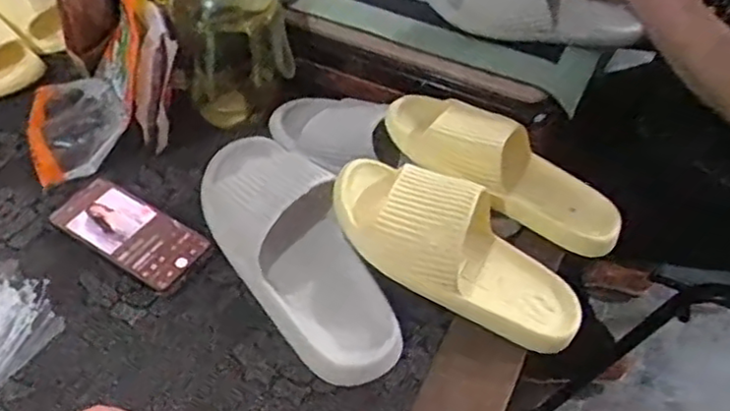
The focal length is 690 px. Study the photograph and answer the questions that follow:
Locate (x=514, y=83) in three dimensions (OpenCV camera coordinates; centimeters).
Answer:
(15.4, -12.7, 71.5)

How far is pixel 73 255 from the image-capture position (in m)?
0.66

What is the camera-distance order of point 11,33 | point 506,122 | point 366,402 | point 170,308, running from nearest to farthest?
point 366,402, point 170,308, point 506,122, point 11,33

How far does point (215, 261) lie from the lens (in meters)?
0.65

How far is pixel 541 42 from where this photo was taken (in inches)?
28.89

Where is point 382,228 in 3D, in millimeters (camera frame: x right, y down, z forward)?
(15, 20, 603)

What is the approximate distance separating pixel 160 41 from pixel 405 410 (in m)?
0.41

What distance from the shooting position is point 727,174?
2.771ft

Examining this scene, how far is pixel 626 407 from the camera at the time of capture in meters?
1.31

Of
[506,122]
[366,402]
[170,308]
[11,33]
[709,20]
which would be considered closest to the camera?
[366,402]

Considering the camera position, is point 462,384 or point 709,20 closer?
point 462,384

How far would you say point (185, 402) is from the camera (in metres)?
0.57

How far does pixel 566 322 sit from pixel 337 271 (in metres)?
0.21

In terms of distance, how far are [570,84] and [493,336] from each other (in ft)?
0.92

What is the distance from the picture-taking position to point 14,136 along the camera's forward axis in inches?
30.61

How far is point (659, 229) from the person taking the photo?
91.3cm

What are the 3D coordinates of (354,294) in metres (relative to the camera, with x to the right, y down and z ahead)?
(-0.009, 0.081, 0.629)

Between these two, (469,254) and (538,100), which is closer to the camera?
(469,254)

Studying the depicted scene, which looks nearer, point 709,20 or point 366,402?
point 366,402

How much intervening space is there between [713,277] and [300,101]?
1.971ft

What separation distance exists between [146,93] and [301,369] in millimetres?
325

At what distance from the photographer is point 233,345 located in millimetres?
605

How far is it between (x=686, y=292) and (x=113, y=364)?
0.72m
